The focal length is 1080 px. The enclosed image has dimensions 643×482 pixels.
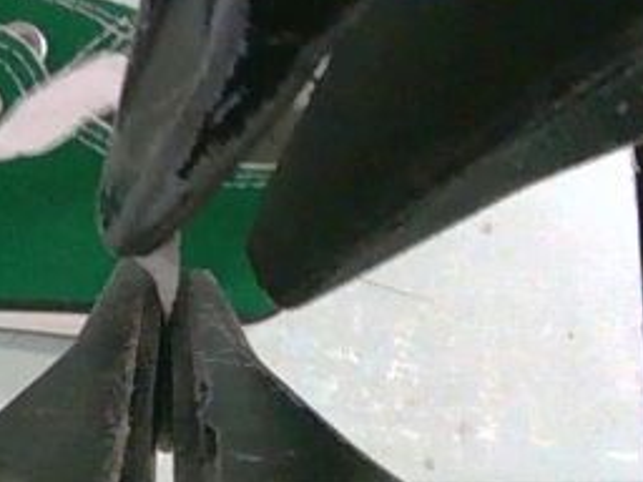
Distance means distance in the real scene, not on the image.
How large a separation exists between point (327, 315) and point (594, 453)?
0.107 meters

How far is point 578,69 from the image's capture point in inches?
3.17

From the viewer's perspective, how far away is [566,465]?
352 mm

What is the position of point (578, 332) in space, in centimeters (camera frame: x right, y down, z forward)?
(8.2, 2.9, 36.9)

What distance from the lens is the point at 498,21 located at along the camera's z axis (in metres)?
0.086

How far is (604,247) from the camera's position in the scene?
386 millimetres

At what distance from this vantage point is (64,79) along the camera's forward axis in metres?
0.208

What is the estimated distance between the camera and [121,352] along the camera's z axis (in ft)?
0.361

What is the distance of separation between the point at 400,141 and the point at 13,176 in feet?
0.439

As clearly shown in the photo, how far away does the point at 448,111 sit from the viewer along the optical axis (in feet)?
0.309

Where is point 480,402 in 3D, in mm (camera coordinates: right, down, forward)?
(46, 48, 337)

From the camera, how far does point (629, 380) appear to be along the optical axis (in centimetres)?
37.7

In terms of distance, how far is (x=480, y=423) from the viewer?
33.5 centimetres

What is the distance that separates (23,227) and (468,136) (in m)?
0.148

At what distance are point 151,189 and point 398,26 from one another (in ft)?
0.100

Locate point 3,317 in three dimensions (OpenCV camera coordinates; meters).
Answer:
(-0.070, 0.017, 0.232)
